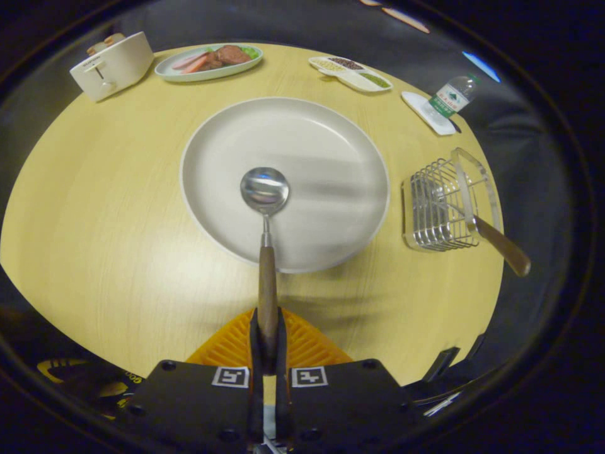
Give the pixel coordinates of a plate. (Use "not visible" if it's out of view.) (x=216, y=132)
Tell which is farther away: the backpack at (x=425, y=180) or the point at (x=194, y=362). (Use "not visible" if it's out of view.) not visible
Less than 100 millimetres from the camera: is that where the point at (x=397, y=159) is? no
